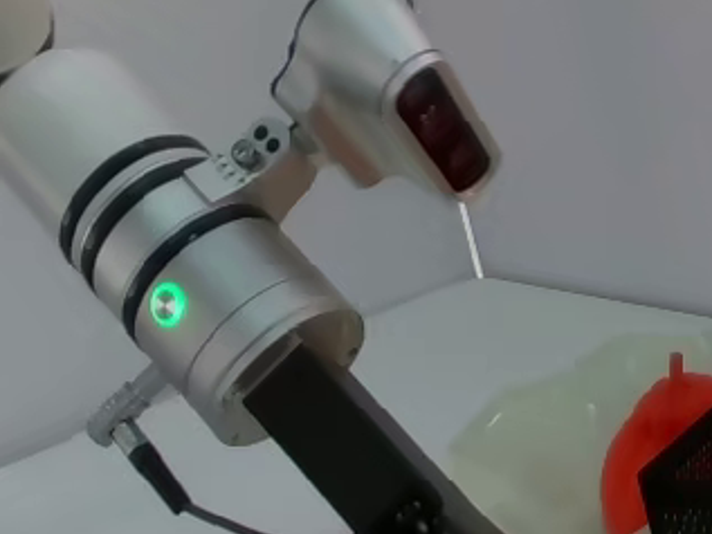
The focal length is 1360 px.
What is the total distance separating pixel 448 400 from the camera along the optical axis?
827 millimetres

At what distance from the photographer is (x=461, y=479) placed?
0.59 m

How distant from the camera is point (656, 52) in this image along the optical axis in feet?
2.66

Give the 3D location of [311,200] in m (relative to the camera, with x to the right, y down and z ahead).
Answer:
(-0.034, -0.050, 1.032)

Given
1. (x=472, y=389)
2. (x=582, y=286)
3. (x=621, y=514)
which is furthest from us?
(x=582, y=286)

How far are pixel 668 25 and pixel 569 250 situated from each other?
215mm

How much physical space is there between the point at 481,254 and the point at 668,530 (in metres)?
0.70

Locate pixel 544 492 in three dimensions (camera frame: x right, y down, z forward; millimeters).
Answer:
(85, 101, 604)

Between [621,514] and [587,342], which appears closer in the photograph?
[621,514]

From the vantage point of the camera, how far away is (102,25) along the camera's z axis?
95.3cm

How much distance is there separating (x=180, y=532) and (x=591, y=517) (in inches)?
9.98

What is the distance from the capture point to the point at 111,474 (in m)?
0.86

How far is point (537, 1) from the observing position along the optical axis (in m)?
0.90

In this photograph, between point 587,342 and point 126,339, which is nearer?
point 587,342

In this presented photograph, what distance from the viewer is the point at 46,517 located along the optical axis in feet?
2.69

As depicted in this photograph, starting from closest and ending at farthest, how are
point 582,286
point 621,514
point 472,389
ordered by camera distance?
point 621,514
point 472,389
point 582,286

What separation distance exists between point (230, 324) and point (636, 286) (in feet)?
1.82

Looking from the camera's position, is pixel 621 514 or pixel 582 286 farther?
pixel 582 286

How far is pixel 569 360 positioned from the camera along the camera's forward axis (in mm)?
839

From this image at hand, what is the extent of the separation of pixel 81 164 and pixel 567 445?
29.1 centimetres

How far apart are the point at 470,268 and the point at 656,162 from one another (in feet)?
0.90

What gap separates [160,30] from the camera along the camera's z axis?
38.15 inches

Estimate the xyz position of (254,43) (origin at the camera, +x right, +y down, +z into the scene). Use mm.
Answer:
(-73, -160, 998)
